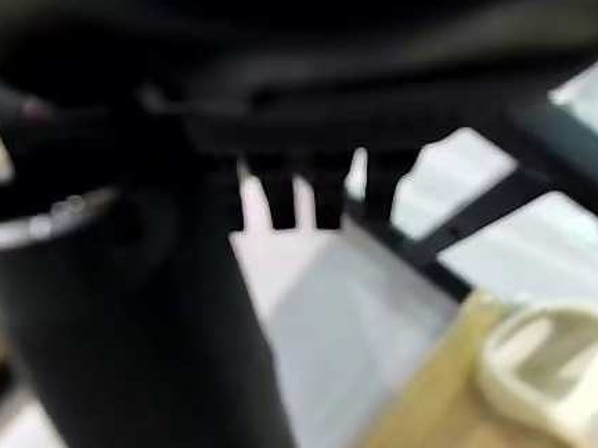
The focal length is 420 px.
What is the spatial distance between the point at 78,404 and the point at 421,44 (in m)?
0.077

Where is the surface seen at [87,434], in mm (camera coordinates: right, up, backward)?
(-38, -38, -76)

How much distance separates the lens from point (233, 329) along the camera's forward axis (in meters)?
0.078

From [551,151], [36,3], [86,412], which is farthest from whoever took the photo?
[551,151]

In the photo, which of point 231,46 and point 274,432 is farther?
point 274,432

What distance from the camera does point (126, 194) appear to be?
2.46 inches

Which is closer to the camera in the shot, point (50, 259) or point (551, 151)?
point (50, 259)

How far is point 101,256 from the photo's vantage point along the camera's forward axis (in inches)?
2.43

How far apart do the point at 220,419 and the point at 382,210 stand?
84 mm

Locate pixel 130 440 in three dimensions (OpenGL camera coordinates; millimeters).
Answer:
(-30, -39, -76)

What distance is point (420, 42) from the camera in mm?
48

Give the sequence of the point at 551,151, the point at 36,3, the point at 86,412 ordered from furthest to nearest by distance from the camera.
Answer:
the point at 551,151 → the point at 86,412 → the point at 36,3

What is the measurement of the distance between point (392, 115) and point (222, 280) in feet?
0.133

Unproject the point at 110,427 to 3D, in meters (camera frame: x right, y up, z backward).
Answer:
(-0.033, -0.036, -0.074)

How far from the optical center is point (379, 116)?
6.0cm

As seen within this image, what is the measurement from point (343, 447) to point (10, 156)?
45.7 centimetres

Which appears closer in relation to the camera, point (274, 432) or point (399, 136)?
point (399, 136)

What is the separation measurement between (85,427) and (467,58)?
3.33 inches

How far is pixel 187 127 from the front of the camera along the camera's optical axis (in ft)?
0.204

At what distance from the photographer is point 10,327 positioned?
67 mm

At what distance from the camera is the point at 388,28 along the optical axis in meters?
0.047

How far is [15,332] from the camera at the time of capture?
0.221ft

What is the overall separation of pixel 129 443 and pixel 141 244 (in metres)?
0.039
